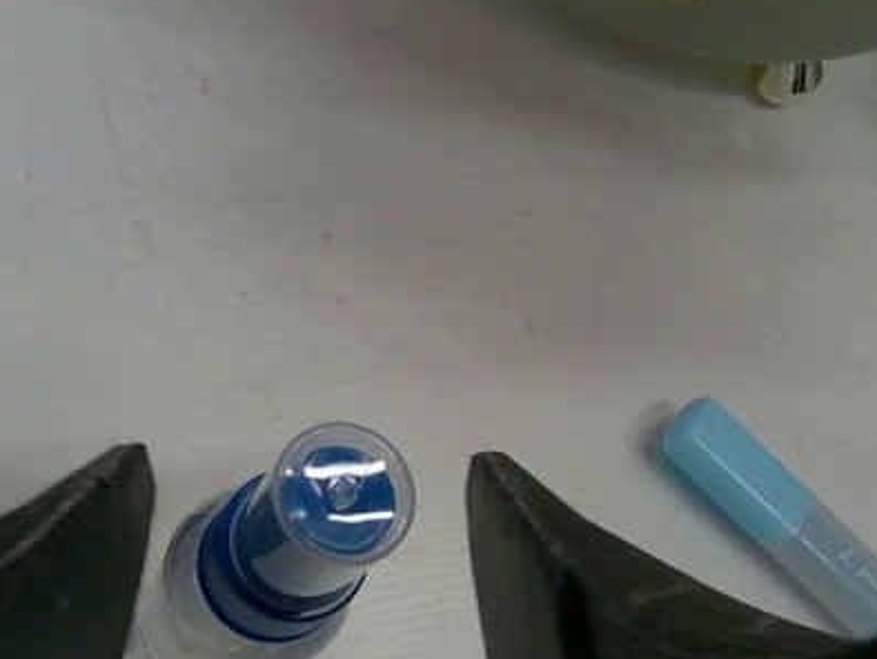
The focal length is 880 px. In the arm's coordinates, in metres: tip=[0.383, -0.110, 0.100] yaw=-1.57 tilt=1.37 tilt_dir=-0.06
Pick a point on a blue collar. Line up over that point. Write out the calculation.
Blue collar: pixel (237, 588)
Spot straight below the gripper: (225, 582)
Error right in the picture ~ -0.012 m
Error up in the picture ~ -0.024 m
Picture right, in the arm's axes = (cos(yaw), sin(yaw)) = (cos(-1.57), sin(-1.57)) = (0.001, -1.000)
Picture up, in the arm's axes = (-sin(yaw), cos(yaw)) = (1.000, 0.001)
Move = error right * picture right + error up * picture up = -0.012 * (0.001, -1.000) + (-0.024) * (1.000, 0.001) = (-0.024, 0.012) m
Goal = tip + move = (0.383, -0.110) + (-0.024, 0.012) = (0.359, -0.098) m
Length of the move = sqrt((-0.024)**2 + 0.012**2) = 0.027 m
Lined up already (within 0.02 m)? 0.027 >= 0.02, so no
